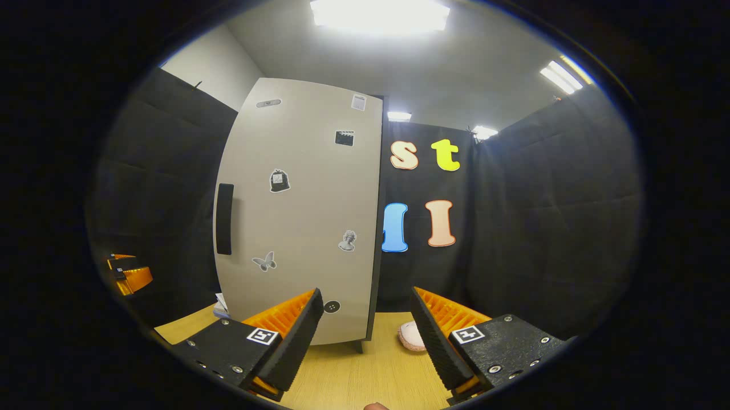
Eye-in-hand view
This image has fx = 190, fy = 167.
(1) Who's closer to the camera, the spot at pixel <449, 243> or the spot at pixel <497, 312>?
Solution: Pretty sure it's the spot at pixel <497, 312>.
(2) From the camera, how far is the spot at pixel <297, 142> in centimeters?
Solution: It's roughly 34.4 cm from the lens.
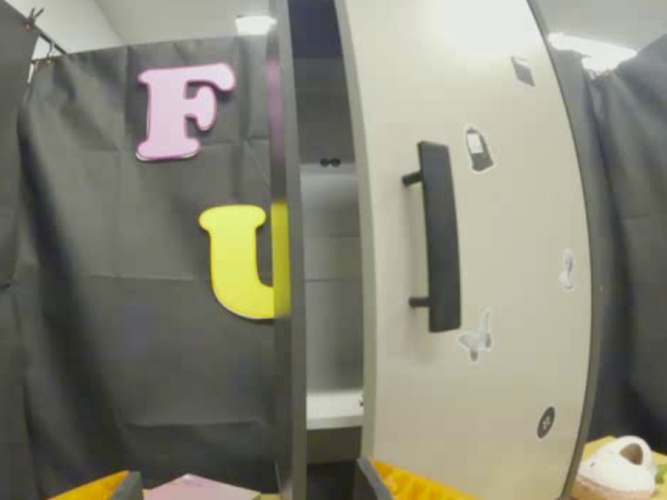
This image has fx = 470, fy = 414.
(3) From the camera, how far is the spot at pixel <23, 305> in centimeters?
Solution: It's roughly 99.6 cm from the lens.
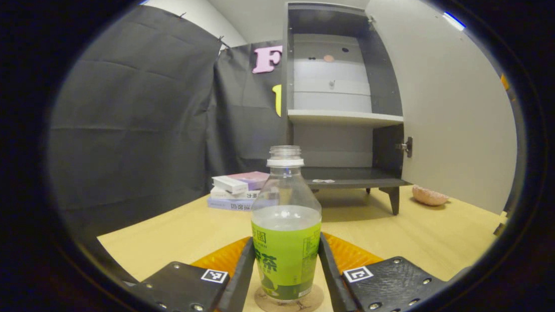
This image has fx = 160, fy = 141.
(4) From the camera, how far is the spot at pixel <156, 98> in centimeters?
Solution: It's roughly 71.6 cm from the lens.
